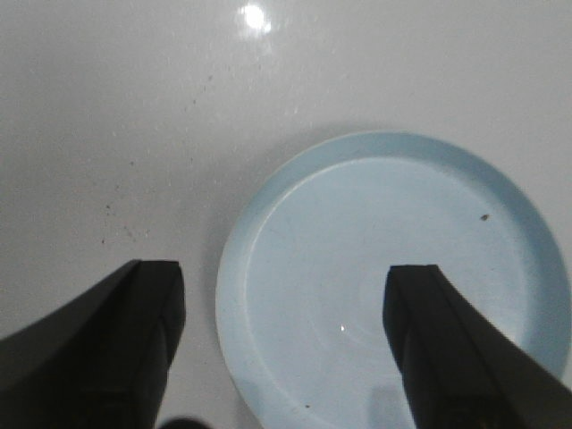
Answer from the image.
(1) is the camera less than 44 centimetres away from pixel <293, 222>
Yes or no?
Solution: yes
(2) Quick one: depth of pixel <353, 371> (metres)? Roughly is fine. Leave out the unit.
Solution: 0.24
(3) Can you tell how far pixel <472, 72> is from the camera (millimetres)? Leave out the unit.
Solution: 258
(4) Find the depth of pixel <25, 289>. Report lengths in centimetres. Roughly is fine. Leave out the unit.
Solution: 25
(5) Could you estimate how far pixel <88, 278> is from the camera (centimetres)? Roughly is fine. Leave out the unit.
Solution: 25
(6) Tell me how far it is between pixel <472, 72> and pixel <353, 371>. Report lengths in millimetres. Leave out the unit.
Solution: 183
